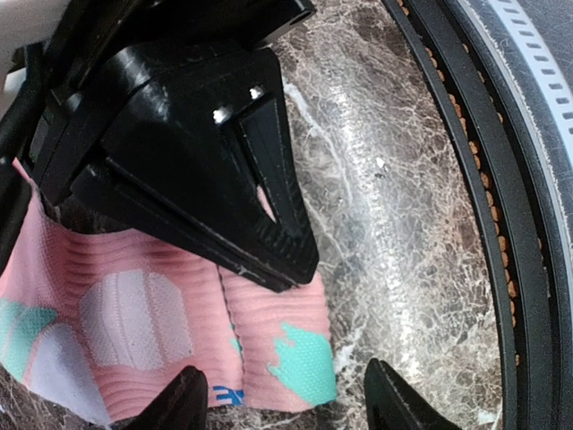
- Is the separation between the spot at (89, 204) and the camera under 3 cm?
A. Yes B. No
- B.
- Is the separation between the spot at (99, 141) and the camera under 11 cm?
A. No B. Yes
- B.
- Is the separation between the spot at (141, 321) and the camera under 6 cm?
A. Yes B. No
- B.
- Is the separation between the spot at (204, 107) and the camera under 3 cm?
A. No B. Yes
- A.
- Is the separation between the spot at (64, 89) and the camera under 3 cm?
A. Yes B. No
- B.
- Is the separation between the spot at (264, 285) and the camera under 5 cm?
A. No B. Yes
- A.
